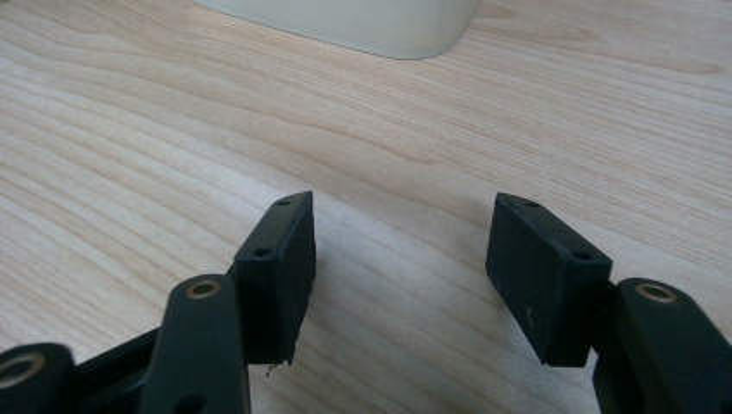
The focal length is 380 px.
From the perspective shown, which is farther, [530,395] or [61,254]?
[61,254]

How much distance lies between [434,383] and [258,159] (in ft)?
0.290

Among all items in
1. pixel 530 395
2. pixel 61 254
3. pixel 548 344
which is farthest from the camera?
pixel 61 254

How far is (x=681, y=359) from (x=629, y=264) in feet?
0.223

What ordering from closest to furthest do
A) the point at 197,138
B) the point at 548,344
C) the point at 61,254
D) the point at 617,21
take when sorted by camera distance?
the point at 548,344
the point at 61,254
the point at 197,138
the point at 617,21

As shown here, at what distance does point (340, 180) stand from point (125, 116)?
87mm

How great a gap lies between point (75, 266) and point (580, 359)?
0.436ft

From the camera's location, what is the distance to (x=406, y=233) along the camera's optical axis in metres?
0.114

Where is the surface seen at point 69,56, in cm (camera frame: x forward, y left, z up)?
(15.7, 12.5, 6.4)

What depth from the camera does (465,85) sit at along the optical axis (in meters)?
0.146

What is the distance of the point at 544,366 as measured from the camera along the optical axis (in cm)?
9.5

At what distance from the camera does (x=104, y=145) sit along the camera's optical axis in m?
0.132

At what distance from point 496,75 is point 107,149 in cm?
14.8

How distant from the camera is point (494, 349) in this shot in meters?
0.097

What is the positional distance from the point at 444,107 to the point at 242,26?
9.8cm

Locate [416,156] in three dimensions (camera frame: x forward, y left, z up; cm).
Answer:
(12.9, -1.8, 1.7)

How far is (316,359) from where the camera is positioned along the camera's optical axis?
9.7 cm

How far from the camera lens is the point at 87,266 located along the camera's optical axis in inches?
4.32

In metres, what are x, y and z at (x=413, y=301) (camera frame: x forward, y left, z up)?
(0.104, -0.013, -0.026)

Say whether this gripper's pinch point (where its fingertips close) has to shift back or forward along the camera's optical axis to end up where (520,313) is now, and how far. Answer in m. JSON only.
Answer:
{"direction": "back", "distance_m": 0.033}

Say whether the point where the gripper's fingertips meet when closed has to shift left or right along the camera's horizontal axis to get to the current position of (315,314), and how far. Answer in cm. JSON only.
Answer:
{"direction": "left", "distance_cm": 2.3}

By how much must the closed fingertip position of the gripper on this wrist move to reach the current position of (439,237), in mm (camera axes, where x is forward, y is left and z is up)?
(1, -13, -3)

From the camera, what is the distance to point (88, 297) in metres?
0.105

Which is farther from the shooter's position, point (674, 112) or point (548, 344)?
point (674, 112)

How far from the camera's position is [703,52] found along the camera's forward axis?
0.505ft

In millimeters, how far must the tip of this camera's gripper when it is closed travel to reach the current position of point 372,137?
38

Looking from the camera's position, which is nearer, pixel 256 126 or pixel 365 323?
pixel 365 323
